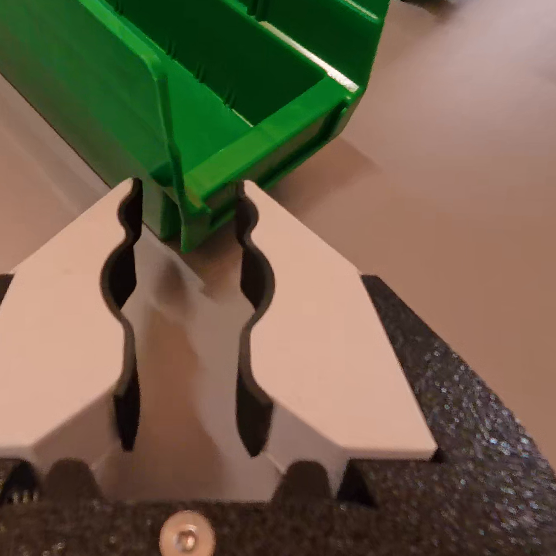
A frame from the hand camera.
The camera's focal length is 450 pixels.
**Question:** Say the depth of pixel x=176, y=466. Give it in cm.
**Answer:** 15.7 cm

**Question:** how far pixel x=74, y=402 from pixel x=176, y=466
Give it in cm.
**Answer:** 10.1 cm

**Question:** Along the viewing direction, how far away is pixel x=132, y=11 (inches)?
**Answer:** 8.7 in

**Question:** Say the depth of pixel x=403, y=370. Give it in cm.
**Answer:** 8.3 cm

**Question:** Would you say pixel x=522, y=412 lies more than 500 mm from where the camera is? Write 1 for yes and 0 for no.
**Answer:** 0

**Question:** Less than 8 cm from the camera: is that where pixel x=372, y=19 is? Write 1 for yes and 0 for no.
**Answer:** 0

